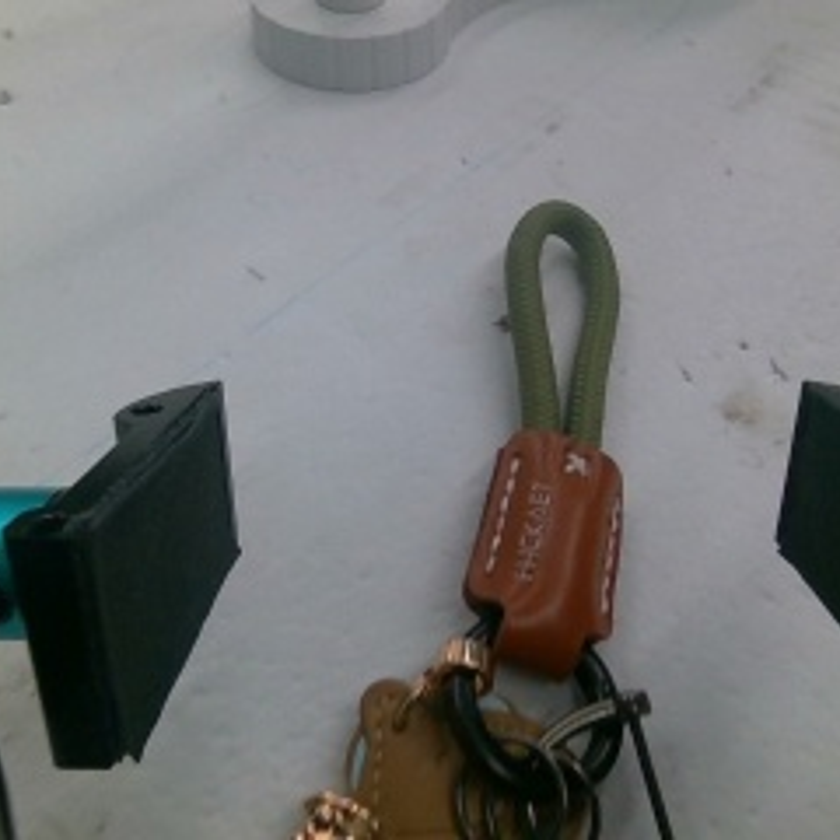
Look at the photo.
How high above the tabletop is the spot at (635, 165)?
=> 0 millimeters
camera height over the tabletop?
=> 121 millimeters
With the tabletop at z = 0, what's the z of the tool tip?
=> 25 millimeters
